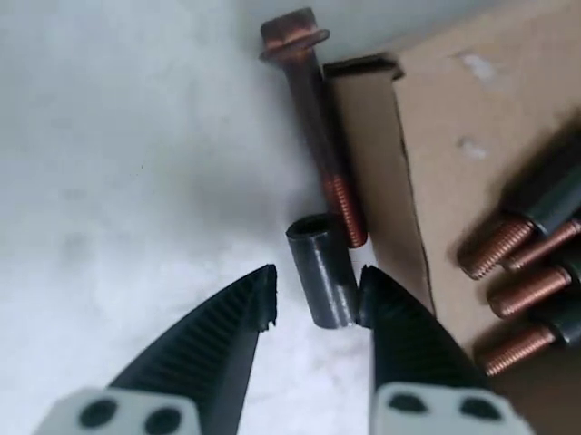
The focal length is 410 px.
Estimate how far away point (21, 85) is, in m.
0.11
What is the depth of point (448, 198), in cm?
14.8
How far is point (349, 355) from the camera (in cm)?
15.7
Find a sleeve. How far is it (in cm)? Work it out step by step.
Pixel: (326, 273)
Edges: (309, 215), (343, 326)
Span in the image = sqrt((343 - 309)^2 + (326 - 215)^2) = 116 px
Physical span: about 3.8 cm
Depth = focal length * physical span / span in the image = 410 * 3.8 / 116 = 13.4 cm
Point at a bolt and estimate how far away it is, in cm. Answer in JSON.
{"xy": [312, 119], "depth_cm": 12.1}
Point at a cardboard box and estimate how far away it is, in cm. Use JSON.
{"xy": [472, 110], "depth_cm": 14.1}
